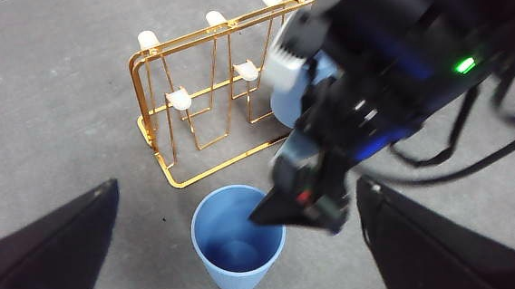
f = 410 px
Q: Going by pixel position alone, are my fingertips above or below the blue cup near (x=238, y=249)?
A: above
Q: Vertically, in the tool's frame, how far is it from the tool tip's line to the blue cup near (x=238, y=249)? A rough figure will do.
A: down 231 mm
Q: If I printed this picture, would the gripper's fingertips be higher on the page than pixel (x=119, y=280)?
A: yes
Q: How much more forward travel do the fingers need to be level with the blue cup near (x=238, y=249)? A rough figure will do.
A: 251 mm
